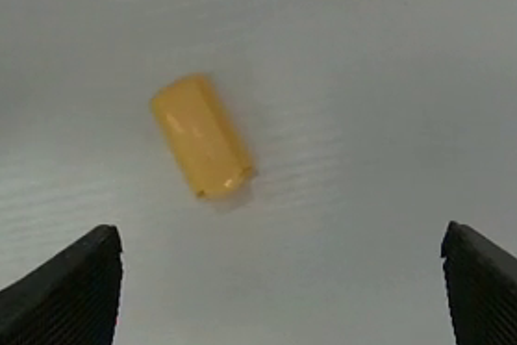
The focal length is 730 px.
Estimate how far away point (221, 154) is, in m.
0.25
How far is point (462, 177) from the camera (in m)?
0.26
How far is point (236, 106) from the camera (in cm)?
26.4
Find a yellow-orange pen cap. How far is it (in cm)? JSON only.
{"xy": [204, 138], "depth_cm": 24.9}
